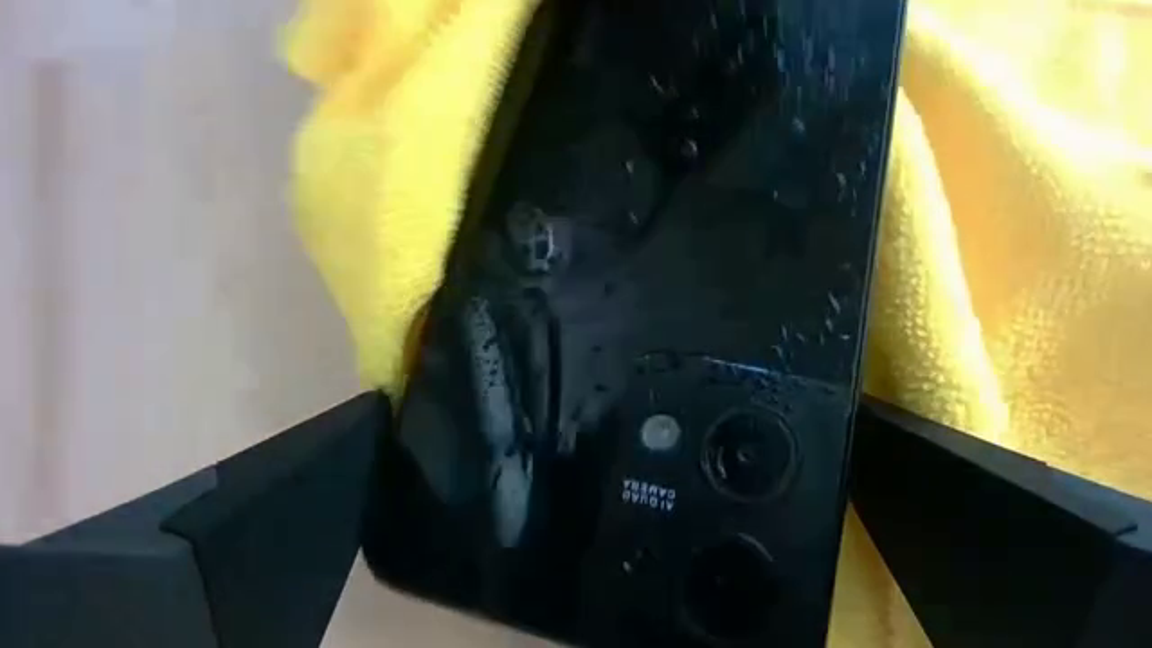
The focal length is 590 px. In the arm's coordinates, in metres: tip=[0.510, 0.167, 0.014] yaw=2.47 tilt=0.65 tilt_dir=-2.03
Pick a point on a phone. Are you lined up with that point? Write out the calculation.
Phone: pixel (609, 495)
Spot straight below the gripper: (628, 423)
Gap right in the image: about -0.002 m
Gap up in the image: about -0.013 m
Image right, in the arm's axes = (cos(yaw), sin(yaw)) = (cos(2.47), sin(2.47)) = (-0.783, 0.622)
Image up, in the arm's axes = (-sin(yaw), cos(yaw)) = (-0.622, -0.783)
Move = gap right * image right + gap up * image up = -0.002 * (-0.783, 0.622) + (-0.013) * (-0.622, -0.783) = (0.010, 0.009) m
Target = tip + move = (0.510, 0.167) + (0.010, 0.009) = (0.520, 0.176) m
Distance to move = sqrt(0.010^2 + 0.009^2) = 0.013 m
Lined up (within 0.02 m)? 0.013 < 0.02, so yes
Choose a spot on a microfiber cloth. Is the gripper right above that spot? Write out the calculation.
Microfiber cloth: pixel (1010, 332)
Spot straight below the gripper: (628, 423)
Gap right in the image: about 0.074 m
Gap up in the image: about 0.016 m
Image right, in the arm's axes = (cos(yaw), sin(yaw)) = (cos(2.47), sin(2.47)) = (-0.783, 0.622)
Image up, in the arm's axes = (-sin(yaw), cos(yaw)) = (-0.622, -0.783)
Move = gap right * image right + gap up * image up = 0.074 * (-0.783, 0.622) + 0.016 * (-0.622, -0.783) = (-0.068, 0.034) m
Target = tip + move = (0.510, 0.167) + (-0.068, 0.034) = (0.442, 0.201) m
Distance to move = sqrt((-0.068)^2 + 0.034^2) = 0.076 m
Lined up (within 0.02 m)? 0.076 >= 0.02, so no
